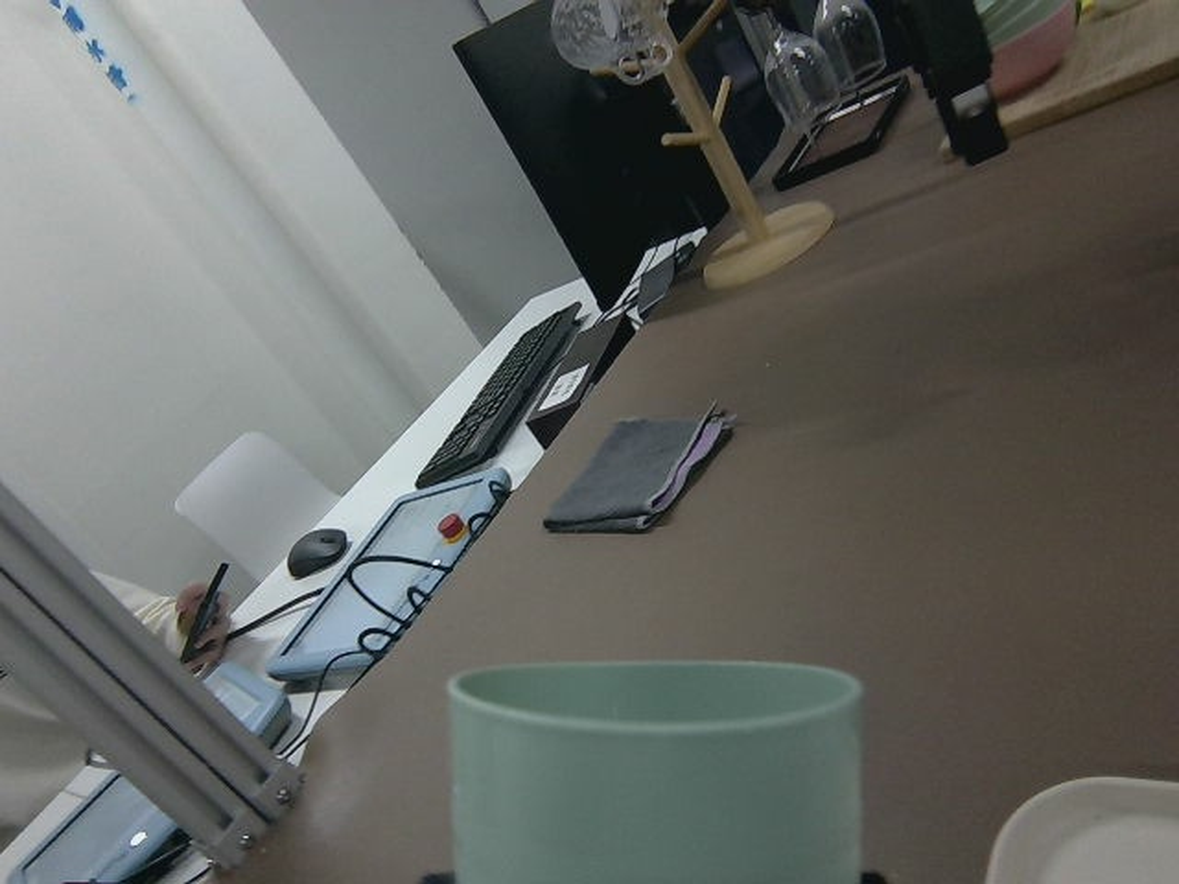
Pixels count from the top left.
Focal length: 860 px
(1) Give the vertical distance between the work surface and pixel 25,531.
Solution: 21.2 centimetres.
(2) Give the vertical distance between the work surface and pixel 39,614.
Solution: 16.9 centimetres.
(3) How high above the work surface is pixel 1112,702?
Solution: 0.0 centimetres.
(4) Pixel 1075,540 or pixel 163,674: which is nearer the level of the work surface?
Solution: Pixel 1075,540.
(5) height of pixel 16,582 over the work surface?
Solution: 19.0 centimetres.
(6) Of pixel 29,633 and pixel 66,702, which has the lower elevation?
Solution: Pixel 66,702.
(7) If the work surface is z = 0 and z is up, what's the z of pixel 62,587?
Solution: 17.5 centimetres.
